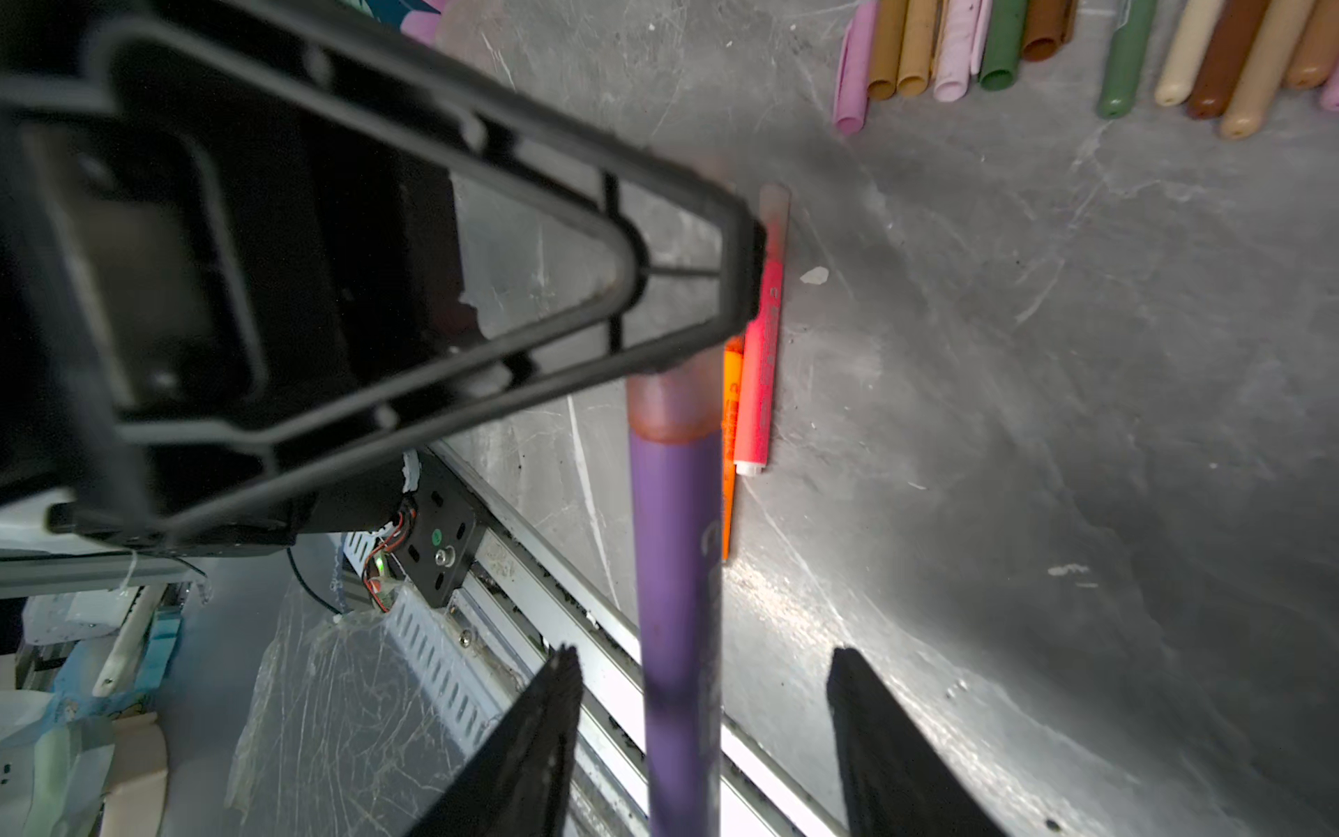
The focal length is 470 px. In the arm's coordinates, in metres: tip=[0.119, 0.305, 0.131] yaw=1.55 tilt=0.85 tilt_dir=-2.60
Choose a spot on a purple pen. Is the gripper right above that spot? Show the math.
Purple pen: at (674, 579)
Spot straight below the gripper: (693, 671)
Error right in the image ≈ 0.009 m (as if seen from straight overhead; perspective puts the point's pixel left of the landing spot)
Error up in the image ≈ 0.019 m
Image right, in the arm's axes = (cos(yaw), sin(yaw)) = (cos(1.55), sin(1.55)) = (0.021, 1.000)
Image up, in the arm's axes = (-sin(yaw), cos(yaw)) = (-1.000, 0.021)
Move = error right × image right + error up × image up = 0.009 × (0.021, 1.000) + 0.019 × (-1.000, 0.021) = (-0.019, 0.009) m
Goal = tip + move = (0.119, 0.305) + (-0.019, 0.009) = (0.100, 0.314) m
Length of the move = √((-0.019)² + 0.009²) = 0.021 m
Lined up (within 0.02 m)? 0.021 ≥ 0.02, so no
